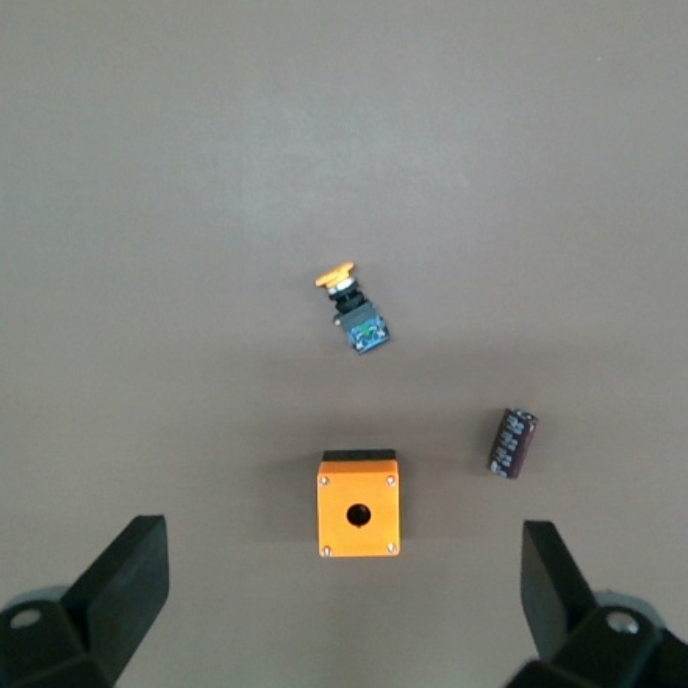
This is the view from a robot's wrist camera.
After going 60 cm forward, am I still short of the orange cube @ (x=357, y=508)? nope
Determine whether the gripper is lined up with the orange-yellow-capped button @ (x=355, y=310) to a tolerance of 1 cm. nope
How far from the camera would you say the orange-yellow-capped button @ (x=355, y=310) is? Tell me briefly. It's about 54.9 cm away.
